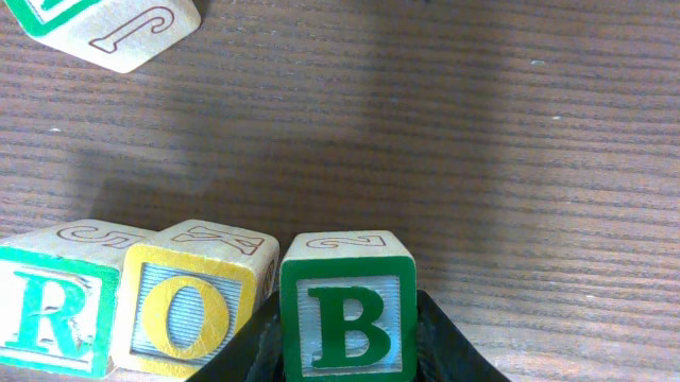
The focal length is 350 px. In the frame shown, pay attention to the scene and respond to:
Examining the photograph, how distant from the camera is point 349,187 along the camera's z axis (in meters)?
0.10

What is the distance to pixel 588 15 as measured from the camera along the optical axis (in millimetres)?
101

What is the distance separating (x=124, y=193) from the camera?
104 mm

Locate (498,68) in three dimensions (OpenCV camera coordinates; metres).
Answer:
(0.047, -0.037, 0.102)

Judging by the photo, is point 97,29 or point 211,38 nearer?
point 97,29

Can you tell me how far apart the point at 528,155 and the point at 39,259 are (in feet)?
0.43

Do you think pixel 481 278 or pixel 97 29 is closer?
pixel 97 29

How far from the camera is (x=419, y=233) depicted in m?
0.11

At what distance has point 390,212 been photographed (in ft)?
0.35

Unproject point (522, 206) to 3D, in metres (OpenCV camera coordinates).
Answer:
(0.056, 0.005, 0.107)

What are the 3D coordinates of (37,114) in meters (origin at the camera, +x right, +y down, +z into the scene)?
(-0.090, -0.023, 0.101)

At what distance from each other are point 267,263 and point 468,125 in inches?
2.78

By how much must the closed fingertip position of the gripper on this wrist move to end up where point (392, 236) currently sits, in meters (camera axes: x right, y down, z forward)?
(0.015, -0.021, 0.002)

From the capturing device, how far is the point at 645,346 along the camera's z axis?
11.3 centimetres

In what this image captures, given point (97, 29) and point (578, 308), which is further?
point (578, 308)

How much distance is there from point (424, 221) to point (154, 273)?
0.07 metres

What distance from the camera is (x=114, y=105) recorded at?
0.10 meters

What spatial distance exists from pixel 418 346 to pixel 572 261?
0.07 meters

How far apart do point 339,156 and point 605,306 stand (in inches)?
3.89

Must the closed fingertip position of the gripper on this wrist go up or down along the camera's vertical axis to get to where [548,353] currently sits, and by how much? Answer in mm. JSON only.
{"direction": "down", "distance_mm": 20}

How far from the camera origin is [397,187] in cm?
10.5

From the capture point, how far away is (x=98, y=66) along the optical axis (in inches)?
3.94

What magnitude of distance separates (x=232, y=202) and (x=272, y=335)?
0.04m

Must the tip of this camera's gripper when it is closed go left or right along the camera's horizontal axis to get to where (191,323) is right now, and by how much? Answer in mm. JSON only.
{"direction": "left", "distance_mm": 34}

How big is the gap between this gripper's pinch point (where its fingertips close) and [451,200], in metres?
0.05
